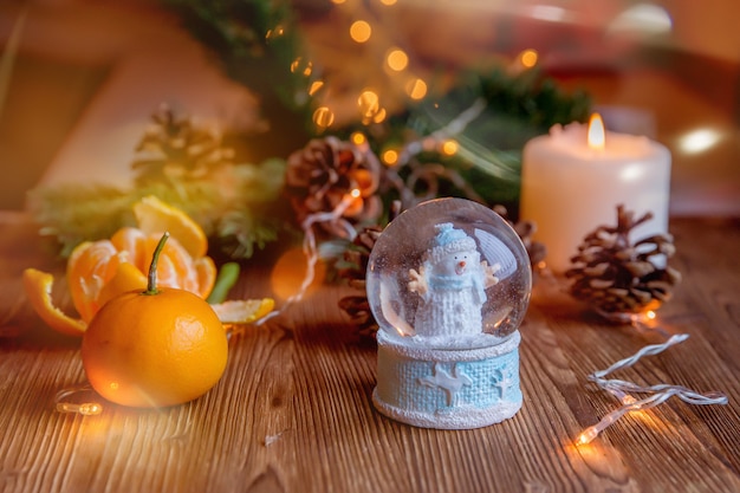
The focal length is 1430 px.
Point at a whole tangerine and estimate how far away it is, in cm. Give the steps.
Pixel: (154, 345)
Opposite edges: (83, 361), (225, 331)
Span in the image = √((225 − 83)² + (361 − 331)²) = 145 px
Actual span ≈ 5.6 cm
Distance = focal length × actual span / span in the image = 1430 × 5.6 / 145 = 55.2 cm
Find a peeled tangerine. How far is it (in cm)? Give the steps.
Pixel: (130, 267)
Opposite edges: (24, 286), (272, 300)
Span in the image = √((272 − 24)² + (300 − 286)²) = 248 px
Actual span ≈ 11.3 cm
Distance = focal length × actual span / span in the image = 1430 × 11.3 / 248 = 65.2 cm
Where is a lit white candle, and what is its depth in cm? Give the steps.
Pixel: (590, 185)
Opposite edges: (520, 205), (669, 163)
Span in the image = √((669 − 520)² + (205 − 163)²) = 155 px
Actual span ≈ 8.0 cm
Distance = focal length × actual span / span in the image = 1430 × 8.0 / 155 = 73.8 cm
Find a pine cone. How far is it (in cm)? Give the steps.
Pixel: (622, 270)
Opposite edges: (568, 277), (674, 252)
Span in the image = √((674 − 568)² + (277 − 252)²) = 109 px
Actual span ≈ 5.1 cm
Distance = focal length × actual span / span in the image = 1430 × 5.1 / 109 = 66.9 cm
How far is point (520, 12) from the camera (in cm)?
88.7
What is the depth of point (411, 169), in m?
0.81
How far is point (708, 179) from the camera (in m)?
0.91
